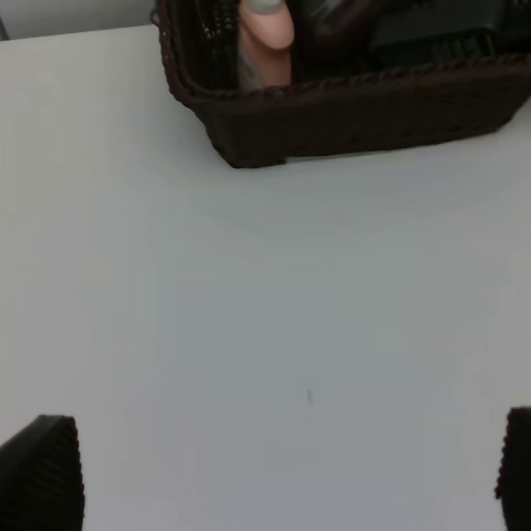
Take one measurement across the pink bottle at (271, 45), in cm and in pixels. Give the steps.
True span ≈ 4.0 cm
Opposite edges: (239, 45), (291, 45)
Apparent span = 291 - 239 = 52 px
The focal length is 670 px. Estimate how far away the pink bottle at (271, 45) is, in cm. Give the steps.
Distance = focal length * true span / apparent span = 670 * 4.0 / 52 = 51.5 cm
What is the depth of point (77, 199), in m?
0.552
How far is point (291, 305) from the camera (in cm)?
49.7
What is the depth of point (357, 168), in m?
0.561
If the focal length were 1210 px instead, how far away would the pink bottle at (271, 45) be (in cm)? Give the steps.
Distance = focal length * true span / apparent span = 1210 * 4.0 / 52 = 93.1 cm
